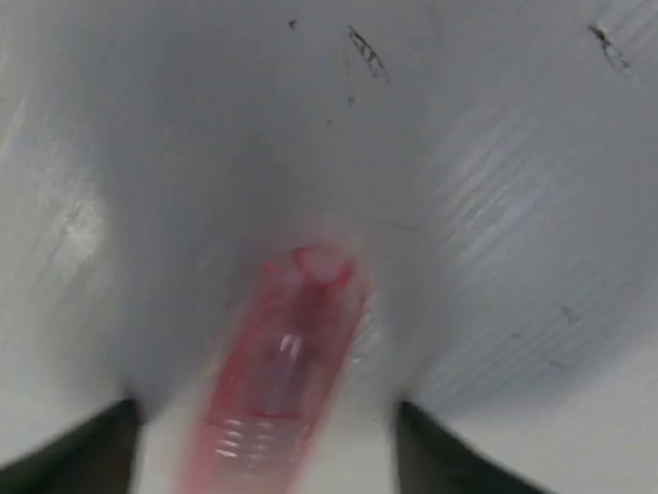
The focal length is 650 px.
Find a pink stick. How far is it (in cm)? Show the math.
Location: (269, 391)
Opposite edges: (220, 371), (324, 416)
Size in pixels = √((324 - 220)² + (416 - 371)²) = 113 px
True size ≈ 2.5 cm
Distance from the camera = focal length · true size / size in pixels = 650 · 2.5 / 113 = 14.4 cm
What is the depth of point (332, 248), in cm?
11.7
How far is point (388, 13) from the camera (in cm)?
9.2
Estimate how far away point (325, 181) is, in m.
0.109
